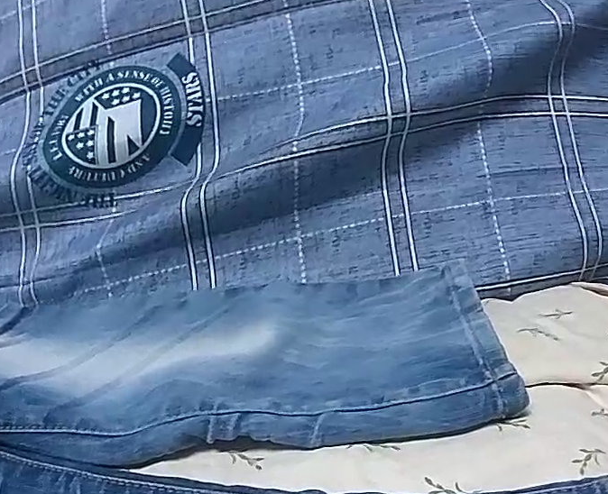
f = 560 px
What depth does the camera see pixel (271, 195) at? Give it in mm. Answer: 424
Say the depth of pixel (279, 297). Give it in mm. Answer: 407
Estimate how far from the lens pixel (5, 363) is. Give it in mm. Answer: 326
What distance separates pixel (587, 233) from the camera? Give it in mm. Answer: 412
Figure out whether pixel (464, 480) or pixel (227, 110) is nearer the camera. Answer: pixel (464, 480)
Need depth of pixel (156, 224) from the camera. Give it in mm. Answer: 418
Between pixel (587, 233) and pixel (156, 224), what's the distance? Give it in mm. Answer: 342
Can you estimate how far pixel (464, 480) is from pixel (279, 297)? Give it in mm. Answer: 206
